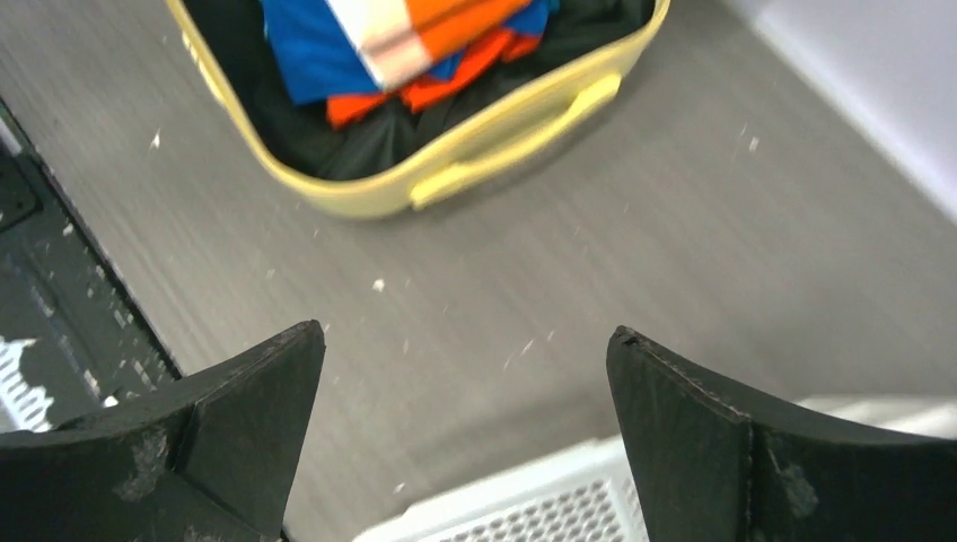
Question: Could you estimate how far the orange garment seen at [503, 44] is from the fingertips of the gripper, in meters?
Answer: Measured from the fingertips, the orange garment seen at [503, 44] is 0.395 meters away.

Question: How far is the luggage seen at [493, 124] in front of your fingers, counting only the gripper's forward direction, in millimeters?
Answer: Depth-wise, along the approach, the luggage seen at [493, 124] lies in front of the fingers by 257 millimeters.

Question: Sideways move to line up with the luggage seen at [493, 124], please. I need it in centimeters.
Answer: The horizontal offset in the image from the tool tip to the luggage seen at [493, 124] is 2.1 centimeters right.

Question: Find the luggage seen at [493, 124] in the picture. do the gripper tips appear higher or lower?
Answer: The gripper tips are lower in the picture.

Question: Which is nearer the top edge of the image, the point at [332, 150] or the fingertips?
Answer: The point at [332, 150] is closer to the top edge than the fingertips.

